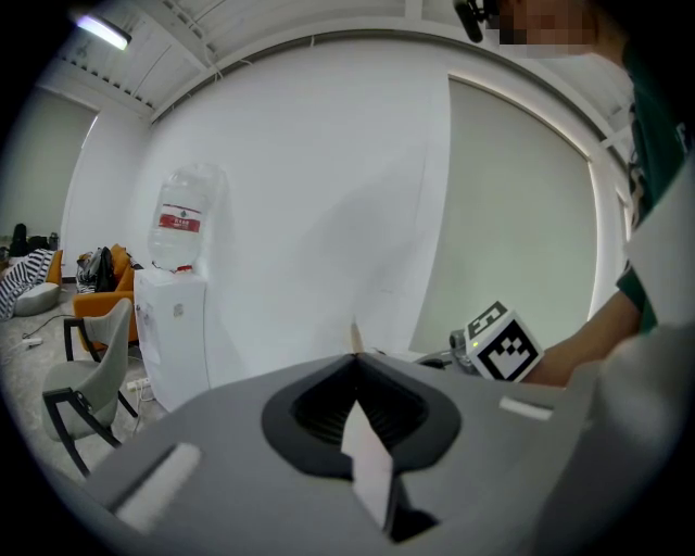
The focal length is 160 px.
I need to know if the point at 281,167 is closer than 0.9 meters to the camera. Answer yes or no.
yes
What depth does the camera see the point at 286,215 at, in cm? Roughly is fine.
About 60 centimeters from the camera.
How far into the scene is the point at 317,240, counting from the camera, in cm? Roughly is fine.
Somewhere near 58 centimeters.
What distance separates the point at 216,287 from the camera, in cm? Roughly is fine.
Roughly 67 centimeters from the viewpoint.
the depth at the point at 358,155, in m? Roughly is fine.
It's 0.55 meters away.
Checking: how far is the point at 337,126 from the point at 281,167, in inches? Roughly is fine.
roughly 12 inches
